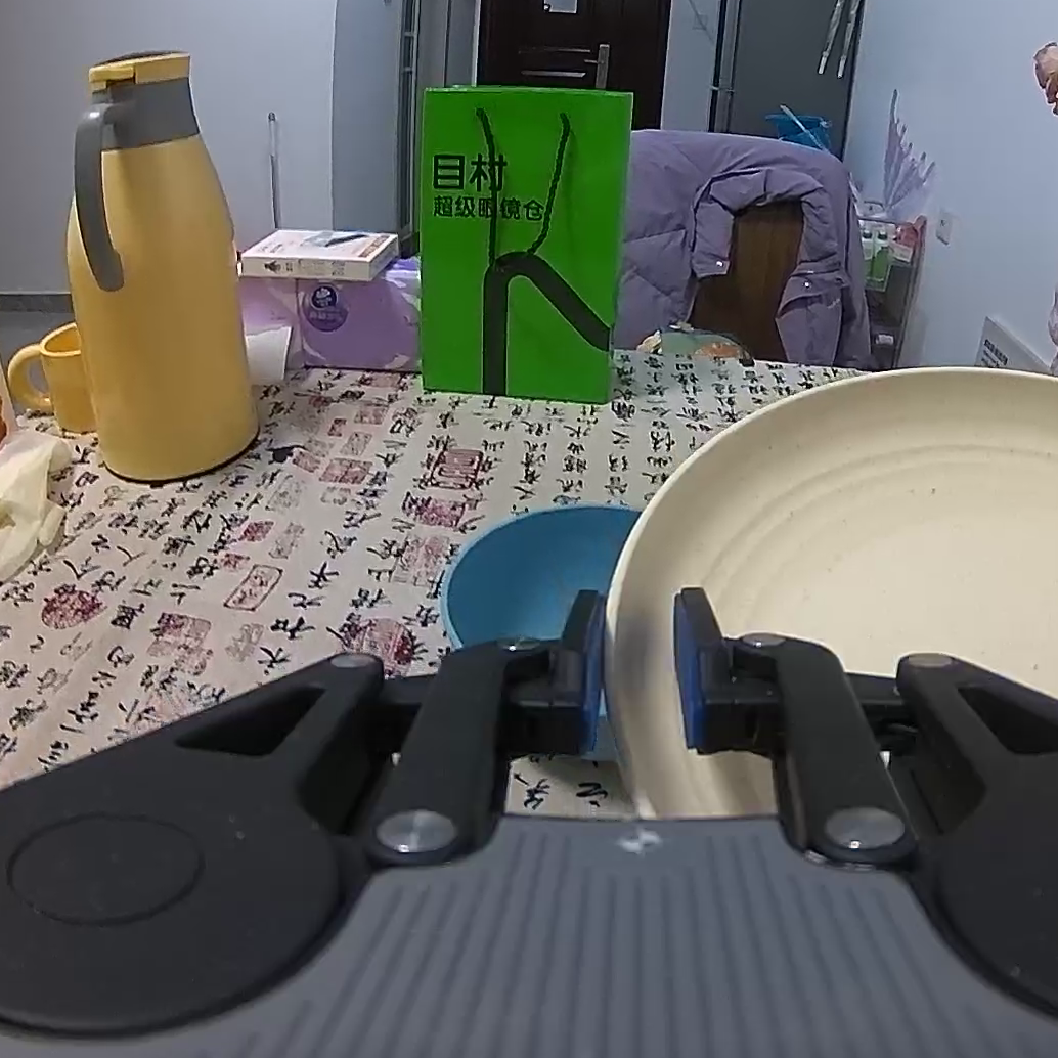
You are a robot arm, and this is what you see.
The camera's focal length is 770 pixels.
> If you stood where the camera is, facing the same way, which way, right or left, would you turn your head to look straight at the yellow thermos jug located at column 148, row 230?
left
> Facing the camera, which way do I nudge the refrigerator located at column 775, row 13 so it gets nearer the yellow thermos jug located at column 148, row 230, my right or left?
right
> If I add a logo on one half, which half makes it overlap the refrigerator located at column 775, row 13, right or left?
right
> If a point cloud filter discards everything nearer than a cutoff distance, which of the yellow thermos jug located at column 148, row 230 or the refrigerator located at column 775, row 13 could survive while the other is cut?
the refrigerator
